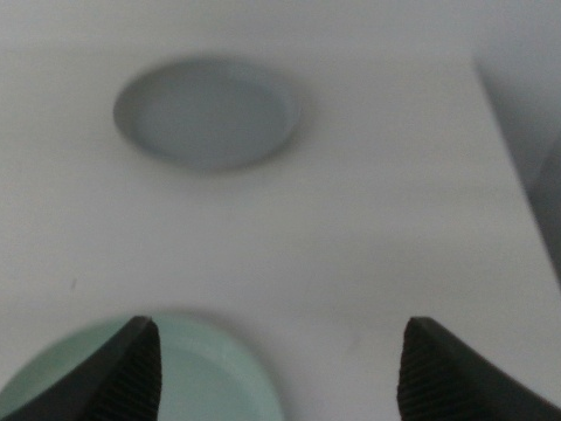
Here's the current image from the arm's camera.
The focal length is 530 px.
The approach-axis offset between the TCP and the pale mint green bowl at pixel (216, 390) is 18.3 cm.
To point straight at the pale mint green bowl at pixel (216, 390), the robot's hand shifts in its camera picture down.
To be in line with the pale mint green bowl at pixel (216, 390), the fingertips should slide 3.0 cm to the left.
